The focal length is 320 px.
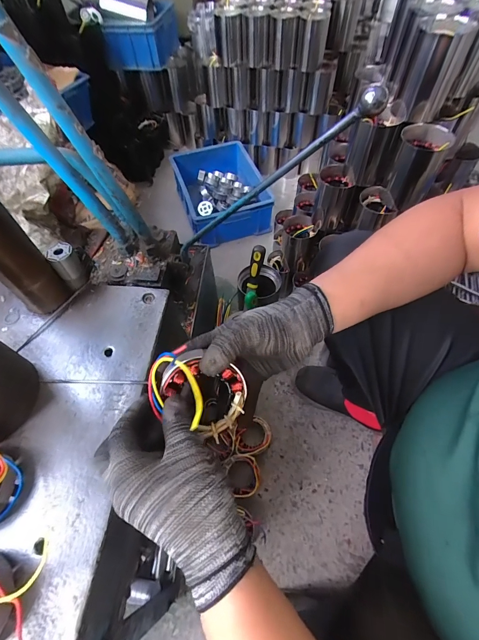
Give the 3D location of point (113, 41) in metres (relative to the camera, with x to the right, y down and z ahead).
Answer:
(-0.480, -1.059, 1.204)

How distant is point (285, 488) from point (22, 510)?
1.810ft

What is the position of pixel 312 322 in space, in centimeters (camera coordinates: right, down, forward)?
(7.8, 0.3, 33.5)

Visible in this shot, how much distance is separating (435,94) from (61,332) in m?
0.753

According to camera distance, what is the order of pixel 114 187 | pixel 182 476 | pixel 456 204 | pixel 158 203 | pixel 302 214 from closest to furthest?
1. pixel 182 476
2. pixel 456 204
3. pixel 114 187
4. pixel 302 214
5. pixel 158 203

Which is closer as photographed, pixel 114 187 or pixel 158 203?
pixel 114 187

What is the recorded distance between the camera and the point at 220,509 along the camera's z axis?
0.789 feet

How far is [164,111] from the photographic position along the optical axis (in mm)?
1447

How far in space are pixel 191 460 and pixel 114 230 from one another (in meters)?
0.497

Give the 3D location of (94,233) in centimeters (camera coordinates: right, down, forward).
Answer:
(-32.8, -19.6, 71.5)

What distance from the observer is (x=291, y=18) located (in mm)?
986

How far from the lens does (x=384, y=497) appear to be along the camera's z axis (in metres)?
0.434

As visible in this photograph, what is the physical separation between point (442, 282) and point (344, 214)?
1.555ft

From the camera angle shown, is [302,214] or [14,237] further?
[302,214]

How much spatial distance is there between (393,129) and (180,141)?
4.019ft

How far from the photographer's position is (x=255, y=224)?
114.3 centimetres

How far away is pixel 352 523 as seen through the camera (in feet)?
2.291

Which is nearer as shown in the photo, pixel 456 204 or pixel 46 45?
pixel 456 204

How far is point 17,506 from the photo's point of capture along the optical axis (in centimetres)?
35.4

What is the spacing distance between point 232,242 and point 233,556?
1.055 metres

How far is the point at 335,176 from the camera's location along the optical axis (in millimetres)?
779

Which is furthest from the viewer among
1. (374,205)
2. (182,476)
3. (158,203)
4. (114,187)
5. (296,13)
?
(158,203)

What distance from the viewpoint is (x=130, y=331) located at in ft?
1.538
